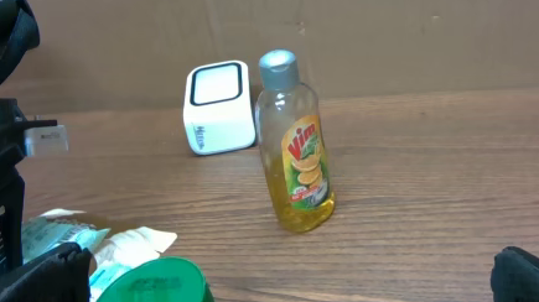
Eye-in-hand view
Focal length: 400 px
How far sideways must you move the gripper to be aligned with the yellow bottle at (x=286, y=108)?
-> left 1.3 centimetres
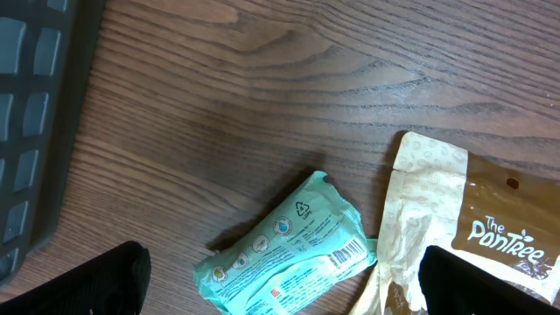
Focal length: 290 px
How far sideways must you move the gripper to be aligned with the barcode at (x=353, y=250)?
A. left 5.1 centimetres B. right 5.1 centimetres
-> B
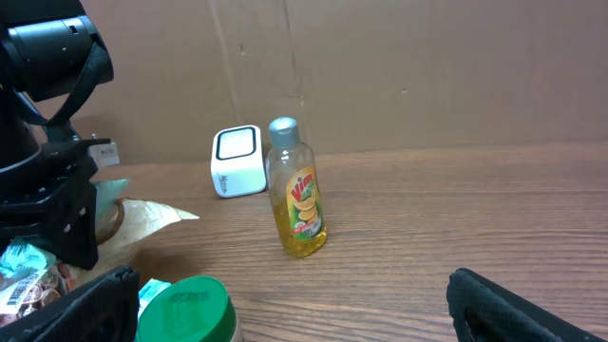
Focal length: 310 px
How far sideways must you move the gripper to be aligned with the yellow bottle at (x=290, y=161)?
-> left 1.3 centimetres
